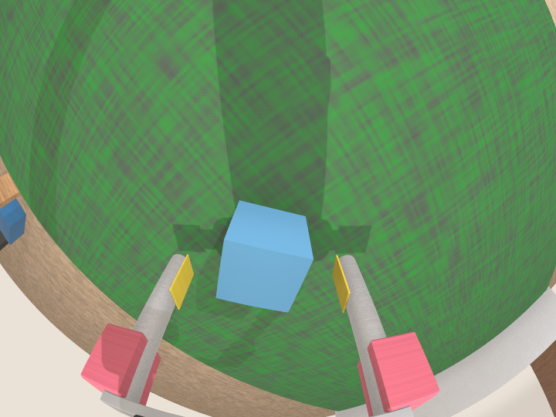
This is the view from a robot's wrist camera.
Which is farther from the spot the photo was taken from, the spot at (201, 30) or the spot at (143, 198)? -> The spot at (143, 198) is more distant.
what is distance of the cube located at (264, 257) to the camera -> Its depth is about 12.6cm.
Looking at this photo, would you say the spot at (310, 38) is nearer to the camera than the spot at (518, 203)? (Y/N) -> Y
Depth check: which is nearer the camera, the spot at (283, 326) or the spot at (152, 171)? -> That's the spot at (152, 171).
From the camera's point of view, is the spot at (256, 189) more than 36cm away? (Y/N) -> N
